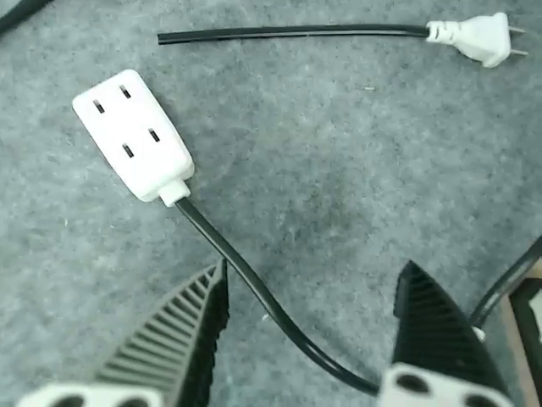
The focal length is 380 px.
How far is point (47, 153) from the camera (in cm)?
16.8
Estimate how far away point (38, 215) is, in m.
0.163
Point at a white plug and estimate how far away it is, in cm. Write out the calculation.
Location: (138, 139)
Opposite edges: (100, 83), (178, 199)
Apparent size = √((178 - 100)² + (199 - 83)²) = 140 px
Physical size ≈ 5.6 cm
Depth = focal length · physical size / apparent size = 380 · 5.6 / 140 = 15.2 cm
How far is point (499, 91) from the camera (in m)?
0.195
